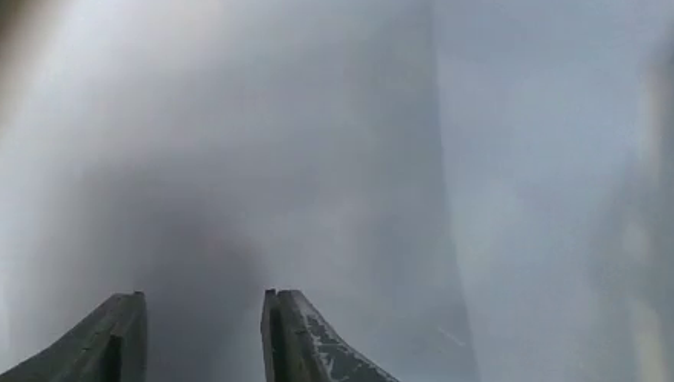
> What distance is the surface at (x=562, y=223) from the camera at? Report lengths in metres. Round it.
0.20
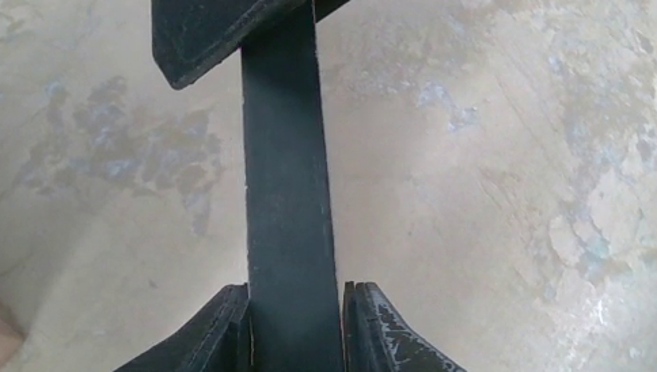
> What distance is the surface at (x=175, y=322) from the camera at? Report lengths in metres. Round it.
0.46
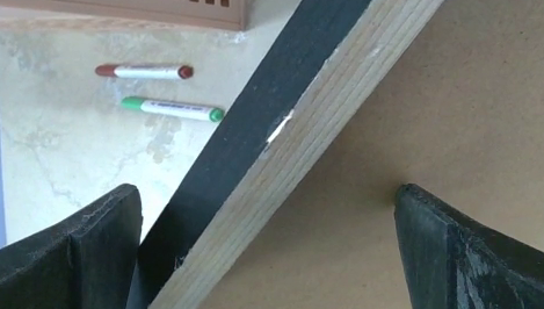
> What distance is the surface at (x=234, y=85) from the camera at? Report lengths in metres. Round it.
0.46
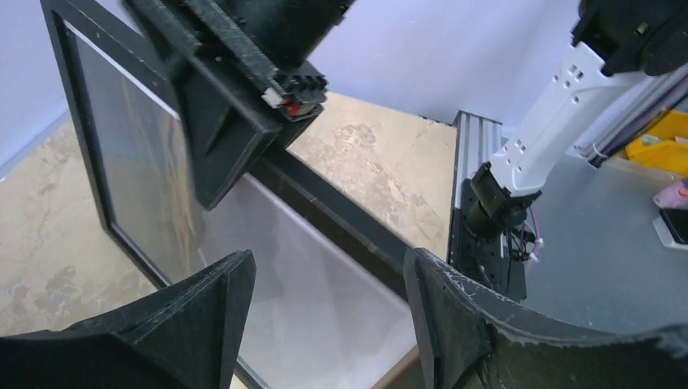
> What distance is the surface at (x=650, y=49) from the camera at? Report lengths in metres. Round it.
0.29
